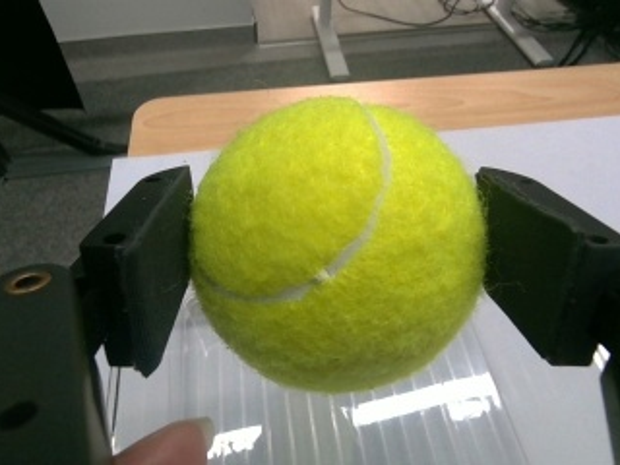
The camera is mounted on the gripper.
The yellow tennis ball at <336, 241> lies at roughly 8 centimeters from the camera.
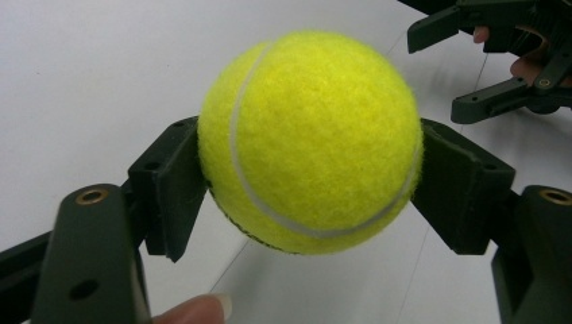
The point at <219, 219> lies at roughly 17 centimeters from the camera.
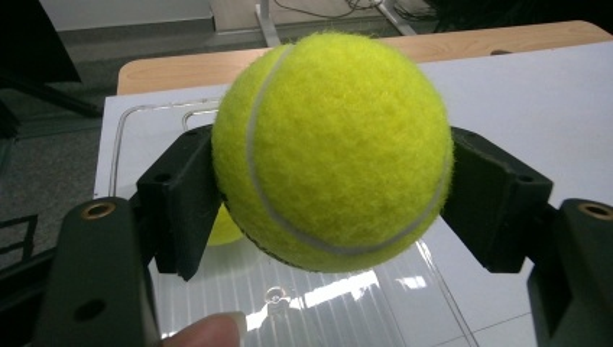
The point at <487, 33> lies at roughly 53 centimeters from the camera.
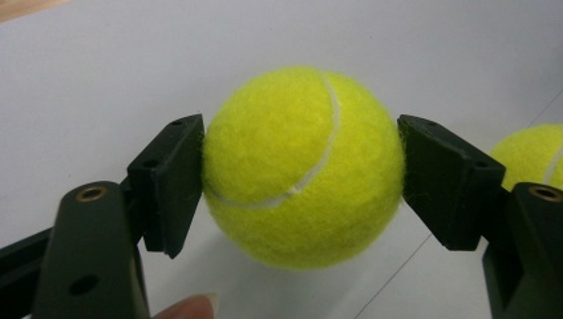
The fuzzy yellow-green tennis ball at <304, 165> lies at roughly 8 centimeters from the camera.
